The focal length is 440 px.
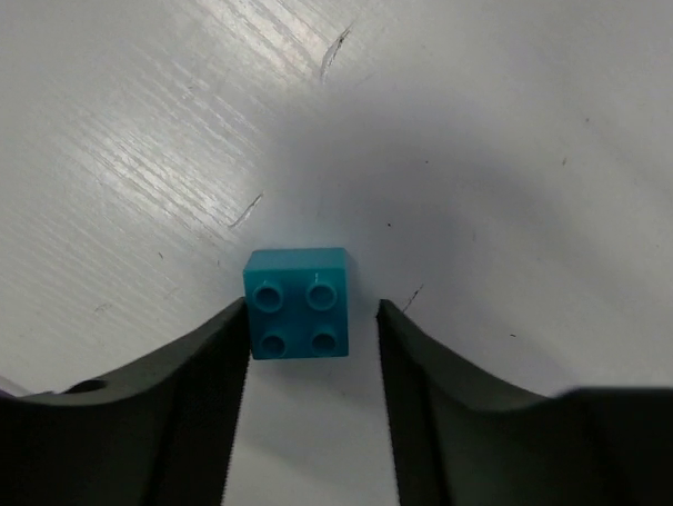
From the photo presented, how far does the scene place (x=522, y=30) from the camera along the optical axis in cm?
12.8

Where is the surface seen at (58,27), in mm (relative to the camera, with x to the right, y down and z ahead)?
(-83, -67, 127)

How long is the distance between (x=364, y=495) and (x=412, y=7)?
182 millimetres

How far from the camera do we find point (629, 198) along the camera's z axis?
14.3 cm

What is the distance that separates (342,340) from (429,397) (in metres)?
0.065

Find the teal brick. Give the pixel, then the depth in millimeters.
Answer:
(298,303), 131 millimeters

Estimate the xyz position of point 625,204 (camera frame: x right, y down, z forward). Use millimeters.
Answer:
(96, -16, 144)

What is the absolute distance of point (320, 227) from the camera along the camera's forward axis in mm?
146

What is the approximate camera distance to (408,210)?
0.144 metres

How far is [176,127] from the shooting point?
136mm

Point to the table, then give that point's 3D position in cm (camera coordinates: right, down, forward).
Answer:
(143, 129), at (-6.1, -3.9, 13.6)

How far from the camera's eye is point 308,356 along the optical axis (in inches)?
5.38

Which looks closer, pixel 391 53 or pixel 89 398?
pixel 89 398

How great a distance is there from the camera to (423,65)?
131 millimetres

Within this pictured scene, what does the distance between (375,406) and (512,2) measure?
14.3cm

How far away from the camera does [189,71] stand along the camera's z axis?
0.429ft

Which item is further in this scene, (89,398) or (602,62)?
(602,62)

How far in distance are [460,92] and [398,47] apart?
0.077ft

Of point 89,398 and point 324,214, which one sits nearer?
point 89,398
